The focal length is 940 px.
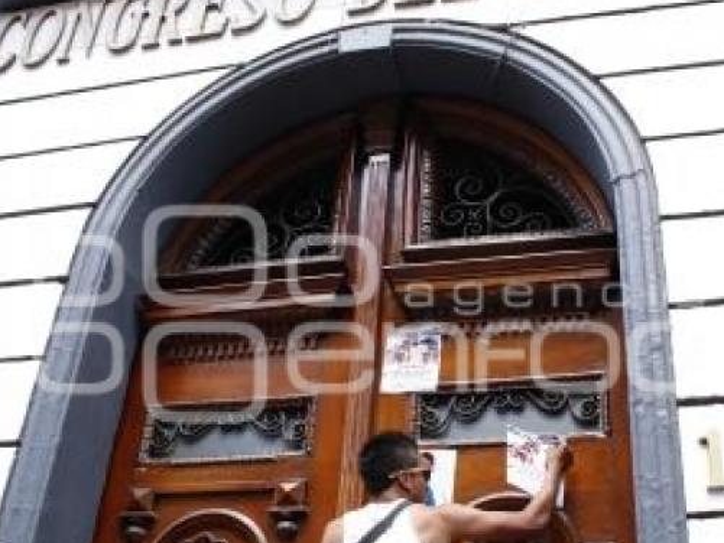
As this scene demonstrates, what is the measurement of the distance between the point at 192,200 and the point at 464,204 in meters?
1.58

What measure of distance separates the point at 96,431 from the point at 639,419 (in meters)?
2.65

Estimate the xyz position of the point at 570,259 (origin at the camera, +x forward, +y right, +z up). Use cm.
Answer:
(452, 101, 6)

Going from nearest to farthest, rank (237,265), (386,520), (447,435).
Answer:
(386,520) < (447,435) < (237,265)

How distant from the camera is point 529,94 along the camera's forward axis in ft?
16.1

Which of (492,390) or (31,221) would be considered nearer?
(492,390)

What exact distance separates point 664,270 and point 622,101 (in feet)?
3.28

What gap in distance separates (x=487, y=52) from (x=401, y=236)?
107 centimetres

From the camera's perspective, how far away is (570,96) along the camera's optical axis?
4616mm

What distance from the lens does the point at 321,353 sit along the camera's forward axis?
4782mm

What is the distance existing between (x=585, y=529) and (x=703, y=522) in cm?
64

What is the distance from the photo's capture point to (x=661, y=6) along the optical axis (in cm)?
477

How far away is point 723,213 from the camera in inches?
158

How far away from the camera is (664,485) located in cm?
346

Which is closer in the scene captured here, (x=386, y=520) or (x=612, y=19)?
(x=386, y=520)

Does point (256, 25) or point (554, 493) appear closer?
point (554, 493)

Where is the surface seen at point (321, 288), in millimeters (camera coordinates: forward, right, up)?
(4907, -207, -87)

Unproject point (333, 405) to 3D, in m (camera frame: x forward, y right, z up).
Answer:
(4.57, -0.14, -0.65)

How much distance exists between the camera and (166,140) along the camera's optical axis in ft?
17.3

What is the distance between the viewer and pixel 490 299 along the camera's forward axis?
4.61 m

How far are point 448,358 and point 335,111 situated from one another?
5.93 ft

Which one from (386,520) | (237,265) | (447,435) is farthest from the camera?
(237,265)

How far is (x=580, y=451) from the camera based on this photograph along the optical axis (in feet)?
13.4
